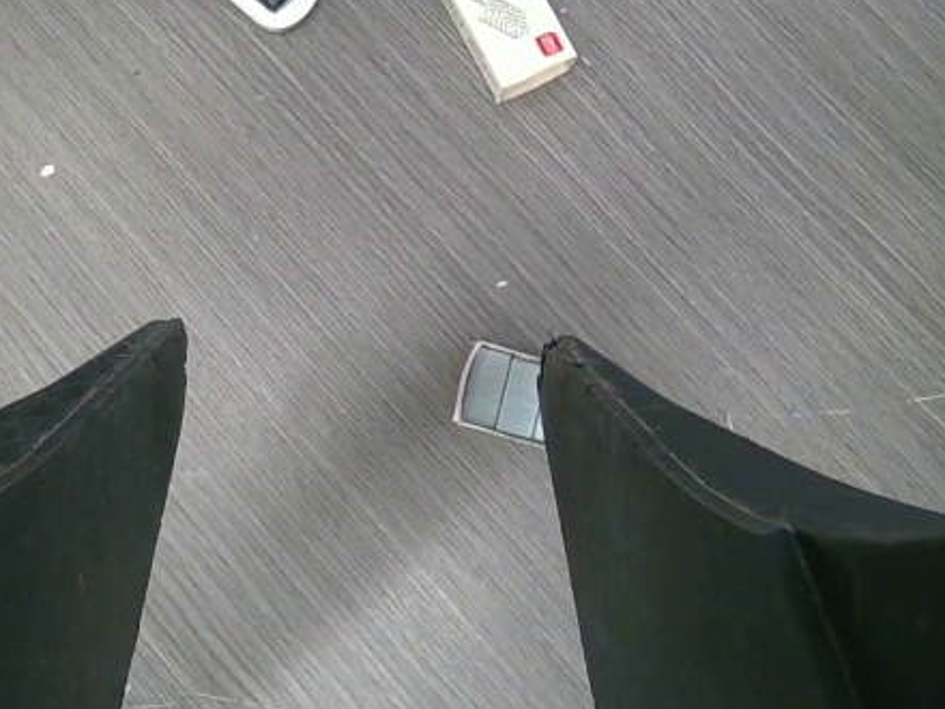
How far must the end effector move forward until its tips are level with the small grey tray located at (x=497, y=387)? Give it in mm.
around 68 mm

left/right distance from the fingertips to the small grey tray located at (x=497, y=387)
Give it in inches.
1.8 in to the right

